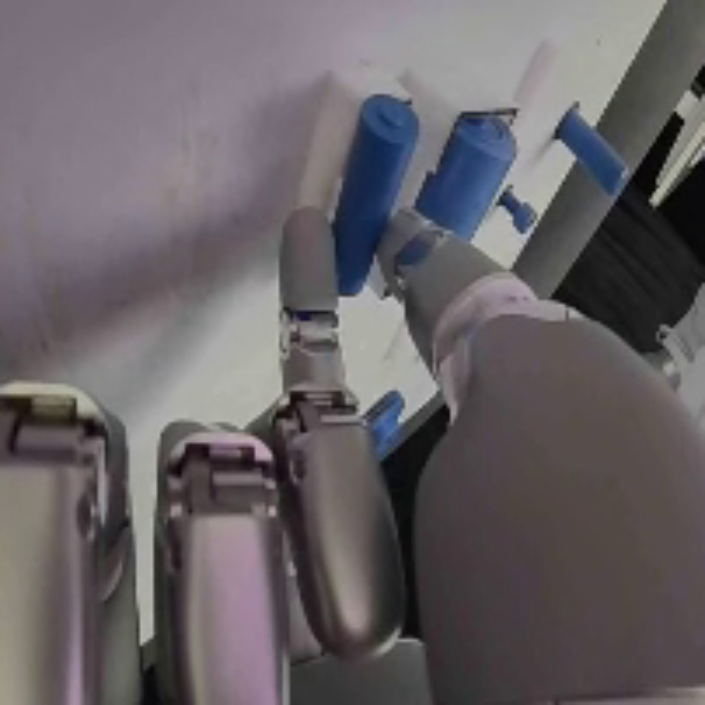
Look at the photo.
Operator: What's the depth to point (211, 399)?
1. 10.7 in 2. 16.9 in 3. 26.6 in 4. 6.8 in
Robot: 4
Operator: What's the depth to point (595, 92)?
1. 10.0 in 2. 16.2 in
Robot: 1
Operator: What's the depth to point (504, 148)?
1. 5.6 in 2. 1.4 in 3. 2.8 in
Robot: 1
Operator: What's the depth to point (542, 109)?
1. 8.2 in 2. 4.8 in
Robot: 1
